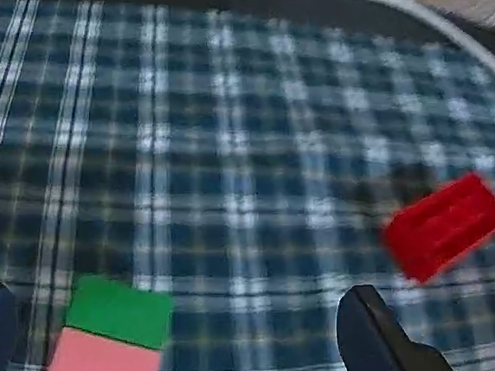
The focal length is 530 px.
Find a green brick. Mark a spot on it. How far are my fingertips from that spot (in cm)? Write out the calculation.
Where the fingertips would meet: pixel (173, 286), depth ≈ 13.1 cm
Green brick: pixel (107, 309), depth ≈ 16.0 cm
Forward = object depth − fingertip depth = 16.0 − 13.1 = 2.9 cm
Right of the fingertips ≈ -2.0 cm
Down from the fingertips ≈ 1.6 cm
Distance = √(forward² + right² + down²) = √(2.9² + (-2.0)² + 1.6²) = 3.9 cm
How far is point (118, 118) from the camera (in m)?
0.25
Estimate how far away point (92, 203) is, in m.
0.22
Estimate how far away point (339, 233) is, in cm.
22.7
